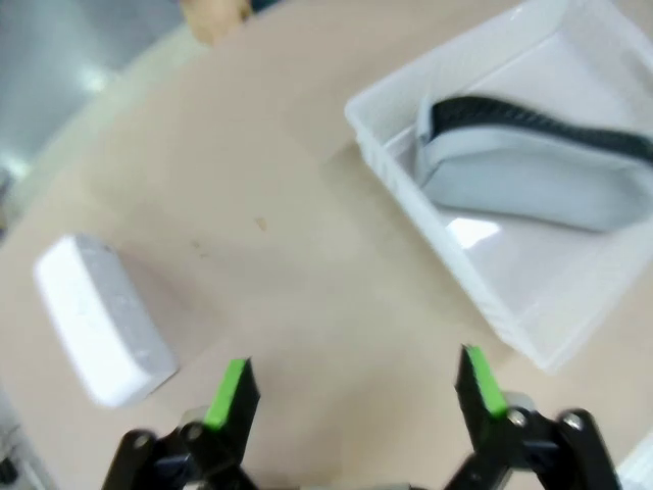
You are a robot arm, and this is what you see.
- the small white box located at 102,316 / the point at 552,29 distance: 49.6 centimeters
- the point at 55,192 / the point at 348,105 distance: 33.0 centimeters
- the point at 404,117 / the point at 223,263 distance: 18.9 centimeters
- the point at 128,176 / the point at 149,296 distance: 12.1 centimeters
- distant one of the point at 149,296, the small white box located at 102,316: the point at 149,296
- camera depth of the point at 404,117: 28.0 centimeters
